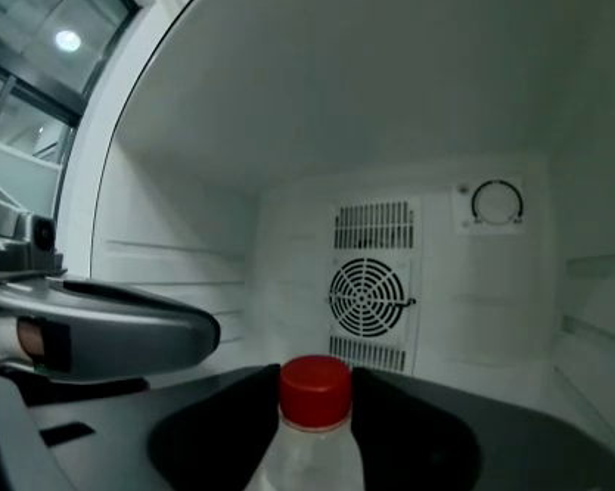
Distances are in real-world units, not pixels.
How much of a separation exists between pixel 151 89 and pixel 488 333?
0.33 metres

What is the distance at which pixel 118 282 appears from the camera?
0.606 ft

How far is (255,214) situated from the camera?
0.33 metres

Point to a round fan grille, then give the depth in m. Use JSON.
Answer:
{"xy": [370, 294], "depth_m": 0.209}

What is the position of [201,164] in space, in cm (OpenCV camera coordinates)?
(-12.1, -9.3, 23.4)

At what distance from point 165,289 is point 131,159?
5.66 inches

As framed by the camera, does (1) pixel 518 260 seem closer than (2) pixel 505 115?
No

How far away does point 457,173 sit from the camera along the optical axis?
0.585ft

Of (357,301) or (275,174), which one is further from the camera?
(275,174)

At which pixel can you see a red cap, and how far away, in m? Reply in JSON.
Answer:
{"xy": [313, 388], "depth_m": 0.078}

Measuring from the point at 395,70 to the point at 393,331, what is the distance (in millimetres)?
209

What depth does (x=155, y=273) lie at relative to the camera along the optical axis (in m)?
0.22

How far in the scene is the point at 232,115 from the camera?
156 mm

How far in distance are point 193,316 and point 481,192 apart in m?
0.23

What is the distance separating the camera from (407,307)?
7.56 inches

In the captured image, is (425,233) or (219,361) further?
(219,361)

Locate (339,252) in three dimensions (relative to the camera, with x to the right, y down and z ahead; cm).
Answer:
(3.6, 0.8, 24.7)

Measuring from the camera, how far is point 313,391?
77mm

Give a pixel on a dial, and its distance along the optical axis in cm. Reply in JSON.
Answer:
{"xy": [496, 202], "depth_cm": 15.6}

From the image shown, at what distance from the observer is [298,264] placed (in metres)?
0.28
